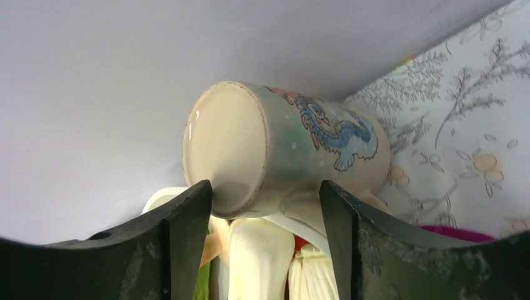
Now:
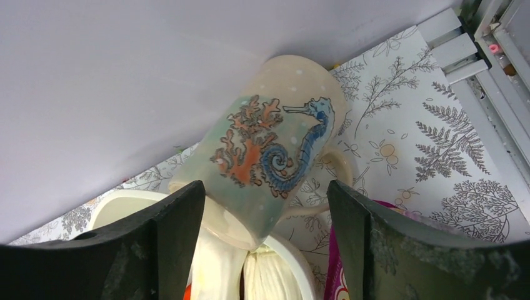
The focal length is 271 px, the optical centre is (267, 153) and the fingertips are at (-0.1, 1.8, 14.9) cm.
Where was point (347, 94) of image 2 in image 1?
[424, 92]
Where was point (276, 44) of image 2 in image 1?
[330, 34]
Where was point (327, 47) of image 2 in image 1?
[397, 37]
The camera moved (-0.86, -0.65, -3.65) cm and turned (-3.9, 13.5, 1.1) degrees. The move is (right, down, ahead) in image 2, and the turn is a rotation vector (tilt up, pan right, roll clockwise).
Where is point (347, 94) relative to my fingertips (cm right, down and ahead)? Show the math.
Match in image 1: (424, 92)
Lens distortion: small
With the camera's turn undone = (424, 92) rotated by (3.9, -13.5, -1.1) degrees = (348, 77)
Disparity in y = 77 - 94 = -17 px
Pixels from centre = 77 - 153 = -76 px
Depth = (focal length · move down - pixels from centre · move ahead) / disparity = (271 · (-0.65) - (-76) · (-3.65)) / (-17) = (-176.15 - 277.4) / (-17) = -453.55 / (-17) = 26.7 cm
Right of the camera = (x - centre x) · depth / focal length = (347 - 267) · 26.7 / 271 = 7.9 cm
Down from the camera = (y - centre y) · depth / focal length = (94 - 153) · 26.7 / 271 = -5.8 cm
Offset = (right, down, depth) - fingertips = (7.9, -5.8, 26.7) - (-0.1, 1.8, 14.9) = (8.0, -7.6, 11.8) cm
Would closing now pinch that exact spot? no
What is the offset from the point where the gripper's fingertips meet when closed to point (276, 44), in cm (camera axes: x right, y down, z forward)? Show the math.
Match in image 1: (330, 34)
Lens distortion: small
With the camera's turn undone = (330, 34) rotated by (3.9, -13.5, -1.1) degrees = (264, 14)
Disparity in y = 14 - 44 = -30 px
Pixels from centre = 14 - 153 = -139 px
Depth = (focal length · move down - pixels from centre · move ahead) / disparity = (271 · (-0.65) - (-139) · (-3.65)) / (-30) = (-176.15 - 507.35) / (-30) = -683.5 / (-30) = 22.8 cm
Right of the camera = (x - centre x) · depth / focal length = (276 - 267) · 22.8 / 271 = 0.8 cm
Down from the camera = (y - centre y) · depth / focal length = (44 - 153) · 22.8 / 271 = -9.2 cm
Offset = (right, down, depth) - fingertips = (0.8, -9.2, 22.8) - (-0.1, 1.8, 14.9) = (0.9, -11.0, 7.9) cm
Would closing now pinch that exact spot? no
